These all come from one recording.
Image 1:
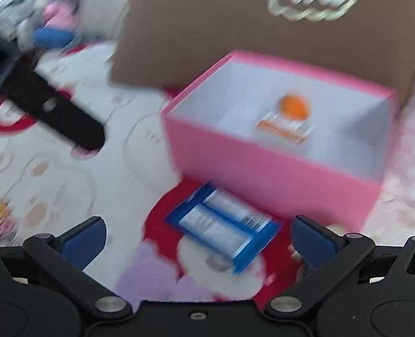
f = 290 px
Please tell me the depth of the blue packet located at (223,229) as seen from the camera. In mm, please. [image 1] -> 325 mm
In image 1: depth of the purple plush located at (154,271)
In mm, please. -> 281 mm
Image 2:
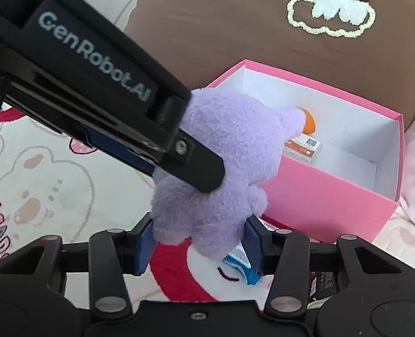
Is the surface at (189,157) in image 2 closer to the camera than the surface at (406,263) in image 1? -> no
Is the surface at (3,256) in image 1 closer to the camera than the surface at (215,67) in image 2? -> yes
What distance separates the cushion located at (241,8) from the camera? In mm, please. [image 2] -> 455 mm
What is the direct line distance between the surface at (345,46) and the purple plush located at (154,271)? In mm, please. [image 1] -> 391 mm
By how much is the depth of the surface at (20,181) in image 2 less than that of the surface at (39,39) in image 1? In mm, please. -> 524 mm
